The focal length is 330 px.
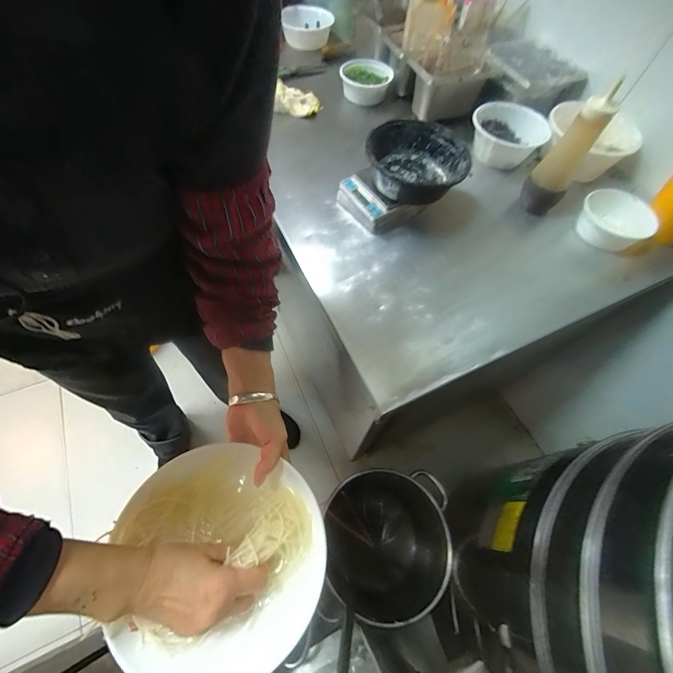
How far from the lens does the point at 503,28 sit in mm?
750

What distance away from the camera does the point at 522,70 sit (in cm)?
67.1

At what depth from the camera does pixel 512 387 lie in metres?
1.351

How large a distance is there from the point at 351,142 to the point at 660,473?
0.822 meters

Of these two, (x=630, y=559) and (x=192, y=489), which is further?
(x=630, y=559)

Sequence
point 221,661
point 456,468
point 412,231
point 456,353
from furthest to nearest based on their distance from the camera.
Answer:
1. point 456,468
2. point 412,231
3. point 456,353
4. point 221,661

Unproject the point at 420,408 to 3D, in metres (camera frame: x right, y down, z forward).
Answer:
(0.346, 0.297, 1.367)

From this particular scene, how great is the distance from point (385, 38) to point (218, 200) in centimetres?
79.5

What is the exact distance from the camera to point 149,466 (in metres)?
1.131

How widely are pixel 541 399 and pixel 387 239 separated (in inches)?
40.87

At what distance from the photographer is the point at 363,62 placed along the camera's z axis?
30.07 inches

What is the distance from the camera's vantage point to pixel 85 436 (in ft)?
3.748

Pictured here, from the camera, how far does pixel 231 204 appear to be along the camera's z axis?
0.997 feet

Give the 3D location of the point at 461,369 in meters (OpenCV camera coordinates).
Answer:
(0.171, 0.046, 0.452)

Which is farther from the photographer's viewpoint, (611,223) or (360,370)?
(611,223)

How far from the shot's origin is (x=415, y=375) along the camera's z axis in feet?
1.475

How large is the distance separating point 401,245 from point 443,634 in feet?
3.076

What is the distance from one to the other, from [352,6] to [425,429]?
1.315 meters

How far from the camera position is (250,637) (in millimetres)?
347

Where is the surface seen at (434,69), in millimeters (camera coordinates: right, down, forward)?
(189, -518, 640)

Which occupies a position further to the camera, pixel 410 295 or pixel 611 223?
pixel 611 223

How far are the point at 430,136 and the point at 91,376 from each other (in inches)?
29.42

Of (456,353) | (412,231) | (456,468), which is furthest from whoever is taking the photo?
(456,468)
